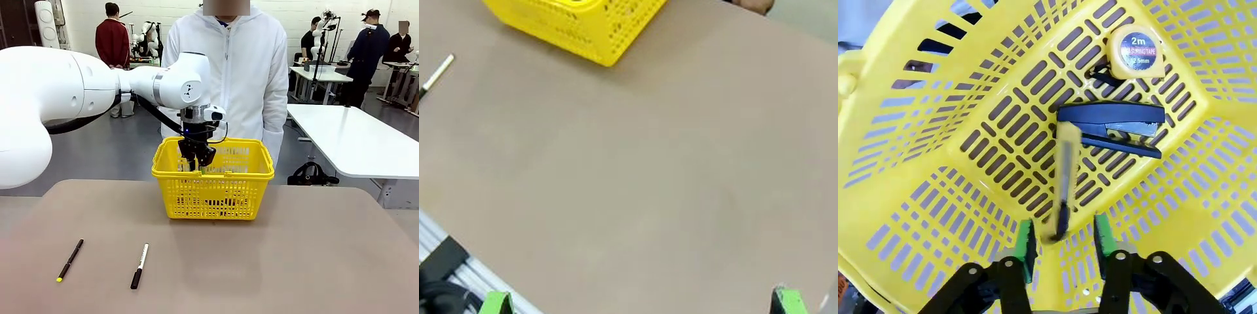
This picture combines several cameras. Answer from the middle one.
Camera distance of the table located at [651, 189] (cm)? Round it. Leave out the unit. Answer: 66
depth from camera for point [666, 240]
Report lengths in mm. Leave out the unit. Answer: 619
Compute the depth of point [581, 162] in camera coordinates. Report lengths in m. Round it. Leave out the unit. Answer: 0.70
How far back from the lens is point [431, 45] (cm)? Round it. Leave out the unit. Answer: 90
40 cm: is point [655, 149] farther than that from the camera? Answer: yes
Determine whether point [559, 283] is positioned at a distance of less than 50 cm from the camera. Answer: no
